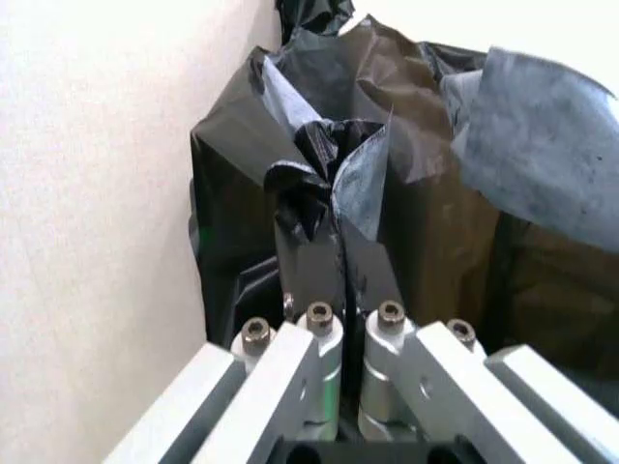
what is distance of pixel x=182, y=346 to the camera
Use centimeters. It's roughly 34.6 cm from the lens.
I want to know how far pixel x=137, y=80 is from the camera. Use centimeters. I'd estimate 25.9 cm.
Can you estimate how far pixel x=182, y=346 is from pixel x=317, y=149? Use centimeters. About 27.8 cm.
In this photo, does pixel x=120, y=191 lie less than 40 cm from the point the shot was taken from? Yes
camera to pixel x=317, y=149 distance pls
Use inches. Its depth is about 5.7 in.
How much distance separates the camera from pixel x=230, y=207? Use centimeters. 15.8 cm or so.
